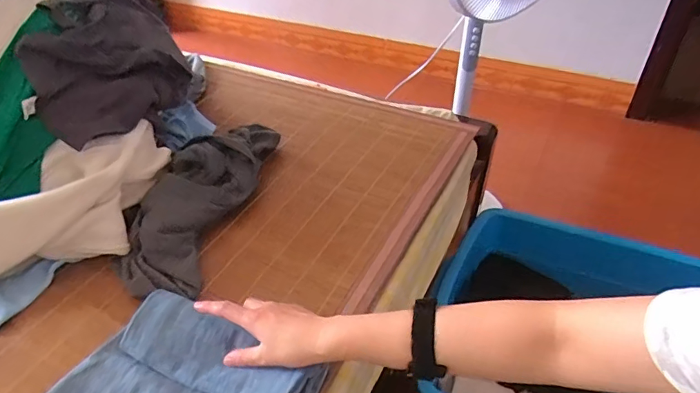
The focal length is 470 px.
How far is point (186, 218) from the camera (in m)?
0.655
